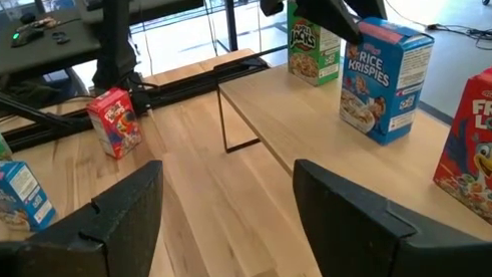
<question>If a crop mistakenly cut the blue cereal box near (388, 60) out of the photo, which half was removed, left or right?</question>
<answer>right</answer>
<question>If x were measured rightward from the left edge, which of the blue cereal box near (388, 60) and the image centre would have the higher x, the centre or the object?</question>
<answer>the object</answer>
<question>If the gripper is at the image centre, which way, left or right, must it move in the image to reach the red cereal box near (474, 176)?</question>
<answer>right</answer>
